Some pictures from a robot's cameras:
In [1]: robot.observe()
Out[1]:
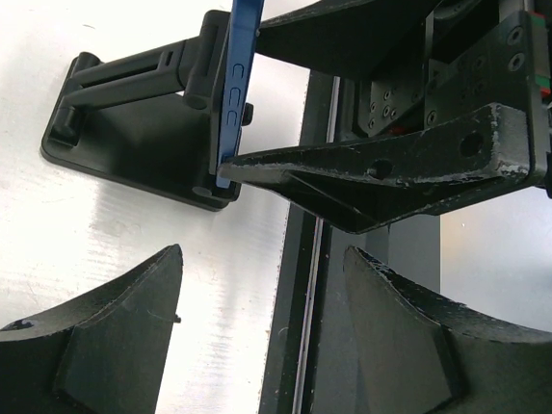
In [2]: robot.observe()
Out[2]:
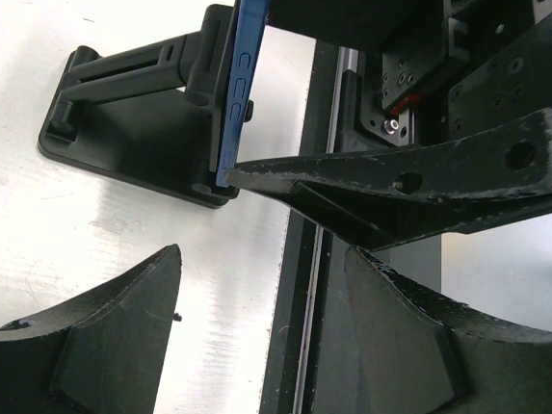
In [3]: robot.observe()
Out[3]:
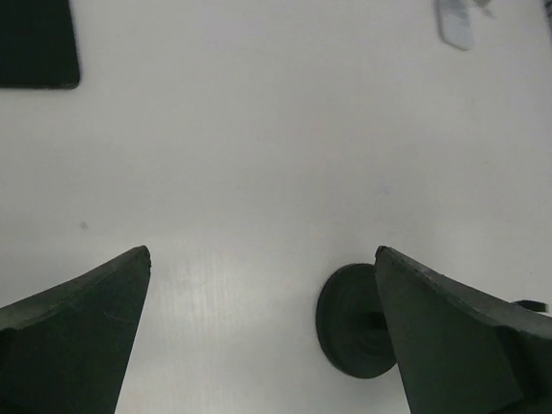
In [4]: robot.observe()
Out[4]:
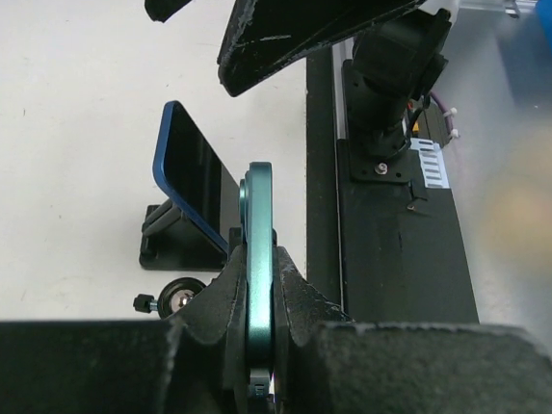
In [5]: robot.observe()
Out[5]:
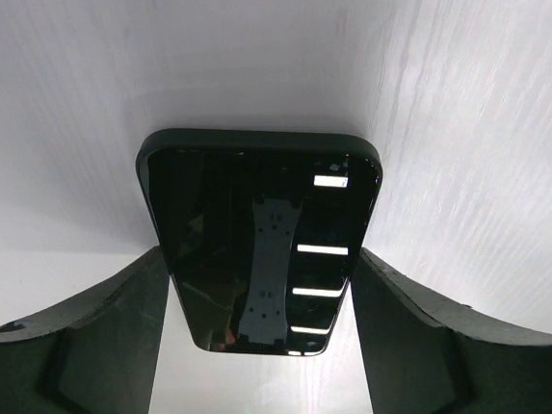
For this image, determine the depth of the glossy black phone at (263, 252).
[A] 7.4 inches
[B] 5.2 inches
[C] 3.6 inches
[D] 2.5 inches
[B]
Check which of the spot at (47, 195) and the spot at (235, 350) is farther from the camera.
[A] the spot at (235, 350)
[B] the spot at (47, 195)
[A]
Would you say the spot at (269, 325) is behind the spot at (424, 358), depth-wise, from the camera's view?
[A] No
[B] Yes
[B]
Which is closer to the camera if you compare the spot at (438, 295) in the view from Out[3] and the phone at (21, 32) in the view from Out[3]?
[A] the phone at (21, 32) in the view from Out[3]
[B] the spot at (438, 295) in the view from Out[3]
[B]
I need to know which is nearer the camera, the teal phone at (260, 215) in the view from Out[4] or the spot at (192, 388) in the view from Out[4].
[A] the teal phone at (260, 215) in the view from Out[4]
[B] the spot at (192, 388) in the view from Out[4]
[B]
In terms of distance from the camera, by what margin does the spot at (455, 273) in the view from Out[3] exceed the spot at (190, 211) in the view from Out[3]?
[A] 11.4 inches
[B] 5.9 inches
[B]
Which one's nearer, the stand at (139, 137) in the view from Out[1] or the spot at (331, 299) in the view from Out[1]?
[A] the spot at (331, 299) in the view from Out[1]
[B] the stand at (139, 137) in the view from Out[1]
[B]
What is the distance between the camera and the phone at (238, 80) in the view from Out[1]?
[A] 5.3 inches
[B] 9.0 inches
[A]
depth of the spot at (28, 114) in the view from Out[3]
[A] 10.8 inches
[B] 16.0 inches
[A]
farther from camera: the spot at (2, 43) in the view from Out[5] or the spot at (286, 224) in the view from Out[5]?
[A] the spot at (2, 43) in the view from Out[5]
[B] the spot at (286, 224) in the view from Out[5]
[B]
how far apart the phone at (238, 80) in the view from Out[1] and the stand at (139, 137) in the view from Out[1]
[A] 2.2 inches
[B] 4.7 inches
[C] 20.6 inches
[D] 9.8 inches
[B]
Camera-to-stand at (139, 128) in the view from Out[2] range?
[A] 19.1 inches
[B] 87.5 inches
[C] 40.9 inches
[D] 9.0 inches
[D]
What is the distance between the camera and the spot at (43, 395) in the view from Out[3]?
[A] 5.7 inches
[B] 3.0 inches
[B]
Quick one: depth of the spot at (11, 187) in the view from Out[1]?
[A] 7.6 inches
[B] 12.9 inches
[A]
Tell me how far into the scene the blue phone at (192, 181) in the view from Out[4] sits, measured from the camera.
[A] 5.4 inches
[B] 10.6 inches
[B]
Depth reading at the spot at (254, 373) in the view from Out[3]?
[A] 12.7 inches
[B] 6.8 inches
[A]
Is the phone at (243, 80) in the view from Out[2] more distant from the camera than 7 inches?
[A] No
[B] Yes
[A]
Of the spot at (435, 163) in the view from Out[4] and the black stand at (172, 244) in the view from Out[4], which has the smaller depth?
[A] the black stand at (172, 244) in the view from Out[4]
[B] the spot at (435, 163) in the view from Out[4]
[A]
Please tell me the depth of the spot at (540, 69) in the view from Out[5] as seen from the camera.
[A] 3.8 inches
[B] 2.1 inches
[A]
